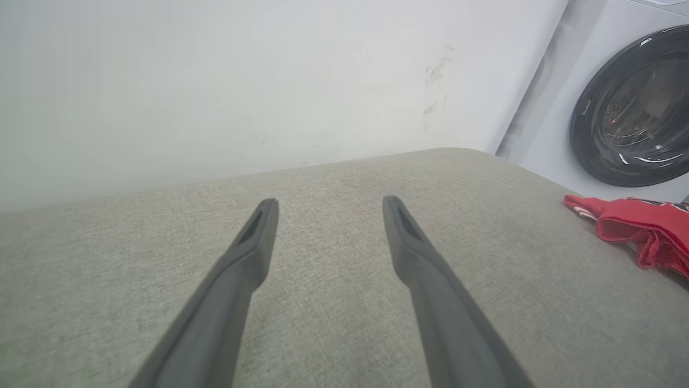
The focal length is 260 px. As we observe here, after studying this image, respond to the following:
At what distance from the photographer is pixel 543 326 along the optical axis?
0.169m

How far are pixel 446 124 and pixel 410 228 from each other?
0.739 metres

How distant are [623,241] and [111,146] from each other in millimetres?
633

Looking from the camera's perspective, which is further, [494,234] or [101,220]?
[494,234]

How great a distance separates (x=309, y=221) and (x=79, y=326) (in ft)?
0.503

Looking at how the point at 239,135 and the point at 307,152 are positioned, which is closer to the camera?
the point at 239,135

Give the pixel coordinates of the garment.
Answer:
(640, 228)

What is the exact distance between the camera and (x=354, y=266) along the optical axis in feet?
0.626

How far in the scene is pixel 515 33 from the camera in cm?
72.8

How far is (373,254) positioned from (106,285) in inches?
6.76

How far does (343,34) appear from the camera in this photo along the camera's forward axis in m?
0.465

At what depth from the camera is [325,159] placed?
574mm

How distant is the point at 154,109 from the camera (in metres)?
0.361

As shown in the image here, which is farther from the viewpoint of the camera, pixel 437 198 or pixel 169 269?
pixel 437 198

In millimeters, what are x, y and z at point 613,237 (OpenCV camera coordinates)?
(294, 60, 274)

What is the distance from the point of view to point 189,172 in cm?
42.5

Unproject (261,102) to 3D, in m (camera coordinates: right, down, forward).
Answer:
(-0.135, -0.134, 0.440)

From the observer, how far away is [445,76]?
658 millimetres

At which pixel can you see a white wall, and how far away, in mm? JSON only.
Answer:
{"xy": [243, 81], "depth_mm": 409}
